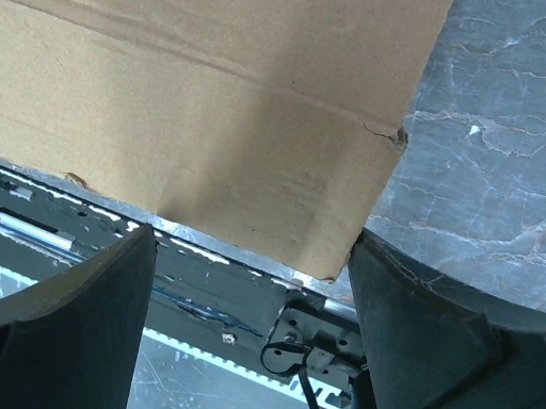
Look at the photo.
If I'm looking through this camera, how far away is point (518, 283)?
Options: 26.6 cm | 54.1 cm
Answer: 26.6 cm
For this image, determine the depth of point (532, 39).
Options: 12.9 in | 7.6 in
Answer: 7.6 in
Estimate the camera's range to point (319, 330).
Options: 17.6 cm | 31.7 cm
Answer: 31.7 cm
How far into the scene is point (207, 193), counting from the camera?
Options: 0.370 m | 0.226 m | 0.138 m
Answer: 0.138 m
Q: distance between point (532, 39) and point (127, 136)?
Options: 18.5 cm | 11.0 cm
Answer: 18.5 cm
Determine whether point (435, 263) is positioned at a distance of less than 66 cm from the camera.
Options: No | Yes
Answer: Yes
